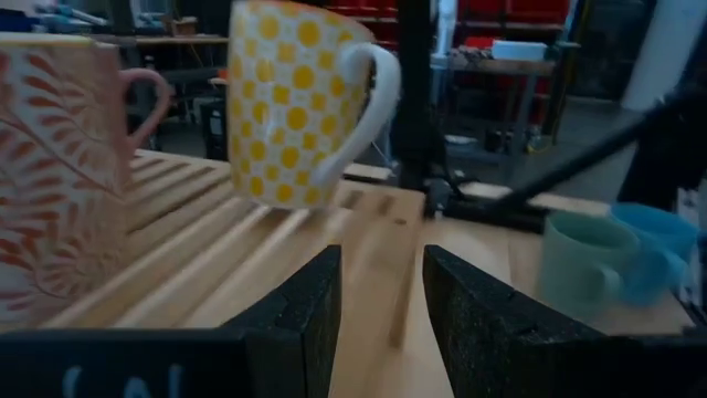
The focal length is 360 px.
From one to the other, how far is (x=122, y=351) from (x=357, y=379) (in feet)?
0.354

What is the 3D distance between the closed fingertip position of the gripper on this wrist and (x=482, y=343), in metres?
0.044

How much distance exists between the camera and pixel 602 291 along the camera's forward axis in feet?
1.175

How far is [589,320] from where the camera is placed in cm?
39.7

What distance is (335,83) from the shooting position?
0.181 meters

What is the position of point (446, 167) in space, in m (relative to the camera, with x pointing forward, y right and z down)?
(0.611, 0.155, -0.059)

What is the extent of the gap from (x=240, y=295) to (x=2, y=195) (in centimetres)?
9.2

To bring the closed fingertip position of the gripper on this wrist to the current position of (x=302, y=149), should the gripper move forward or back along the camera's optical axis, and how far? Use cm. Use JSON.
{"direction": "forward", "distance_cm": 8.3}

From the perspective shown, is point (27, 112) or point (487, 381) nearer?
point (487, 381)

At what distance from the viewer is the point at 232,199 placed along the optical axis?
0.253m

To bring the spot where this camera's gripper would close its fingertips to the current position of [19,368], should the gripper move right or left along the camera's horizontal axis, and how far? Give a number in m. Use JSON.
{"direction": "left", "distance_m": 0.043}

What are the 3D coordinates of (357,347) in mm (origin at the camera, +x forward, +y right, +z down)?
(141, 1, 58)

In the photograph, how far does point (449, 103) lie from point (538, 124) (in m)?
1.070

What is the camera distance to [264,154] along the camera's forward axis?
0.196 m

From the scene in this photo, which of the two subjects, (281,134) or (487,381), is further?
(281,134)

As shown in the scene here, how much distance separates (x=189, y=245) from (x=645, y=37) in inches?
231.05

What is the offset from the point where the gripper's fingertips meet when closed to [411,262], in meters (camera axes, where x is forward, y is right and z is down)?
(0.113, 0.024, 0.019)

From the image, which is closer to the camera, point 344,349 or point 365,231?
point 344,349

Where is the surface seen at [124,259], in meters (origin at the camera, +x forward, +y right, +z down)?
(0.181, -0.118, 0.029)

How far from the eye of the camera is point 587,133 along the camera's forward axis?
13.223ft

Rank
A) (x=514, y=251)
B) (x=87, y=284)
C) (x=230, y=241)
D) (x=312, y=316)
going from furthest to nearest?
(x=514, y=251), (x=230, y=241), (x=87, y=284), (x=312, y=316)

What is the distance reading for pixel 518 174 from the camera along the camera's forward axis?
9.527ft

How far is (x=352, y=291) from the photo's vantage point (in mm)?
171

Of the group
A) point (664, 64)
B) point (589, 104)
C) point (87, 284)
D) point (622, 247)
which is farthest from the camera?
point (589, 104)

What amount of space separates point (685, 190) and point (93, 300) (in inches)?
25.86

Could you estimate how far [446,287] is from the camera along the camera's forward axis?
86mm

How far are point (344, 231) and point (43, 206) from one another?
0.142 metres
